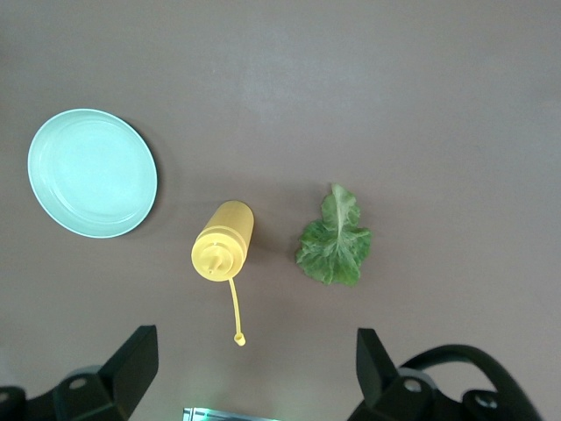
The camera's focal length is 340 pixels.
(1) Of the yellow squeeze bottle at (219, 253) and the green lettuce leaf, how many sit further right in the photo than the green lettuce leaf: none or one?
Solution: None
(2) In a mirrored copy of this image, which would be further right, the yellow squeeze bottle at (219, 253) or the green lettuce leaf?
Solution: The yellow squeeze bottle
